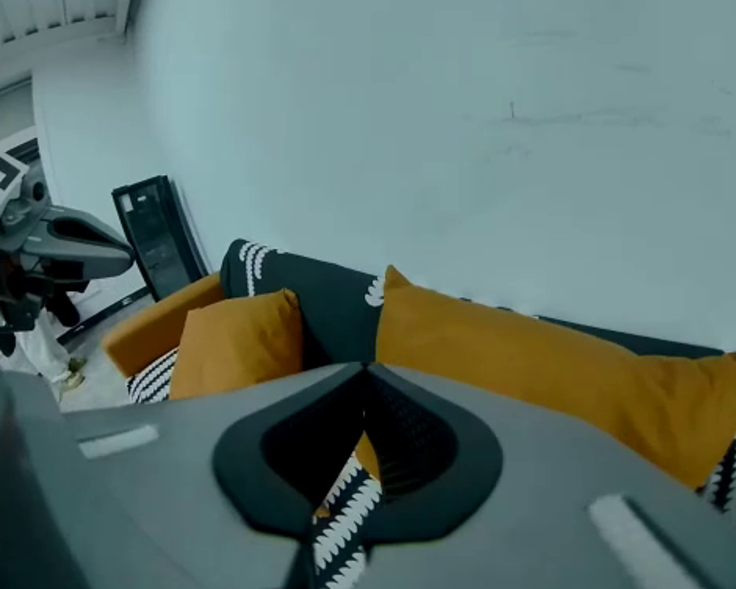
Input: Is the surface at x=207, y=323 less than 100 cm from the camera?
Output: yes
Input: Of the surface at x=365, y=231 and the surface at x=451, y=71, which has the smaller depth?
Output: surface at x=451, y=71
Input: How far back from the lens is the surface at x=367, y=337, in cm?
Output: 50.5
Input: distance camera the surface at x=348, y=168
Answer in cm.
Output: 42.0
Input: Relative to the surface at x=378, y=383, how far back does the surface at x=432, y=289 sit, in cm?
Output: 35.0
